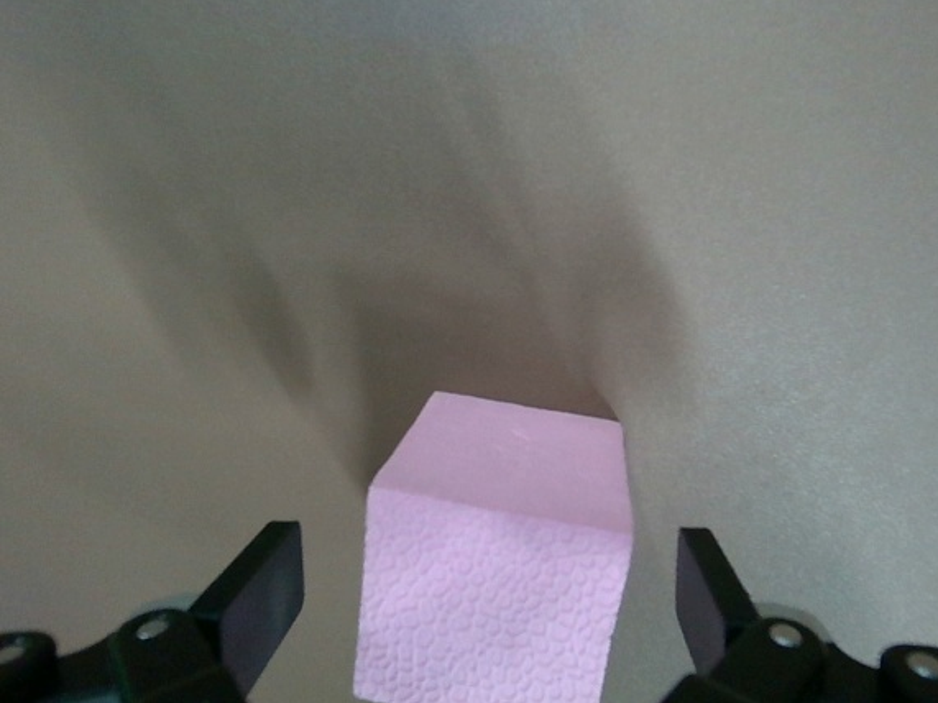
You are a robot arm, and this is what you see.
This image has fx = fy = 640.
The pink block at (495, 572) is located 2.3 centimetres from the end effector's fingertips.
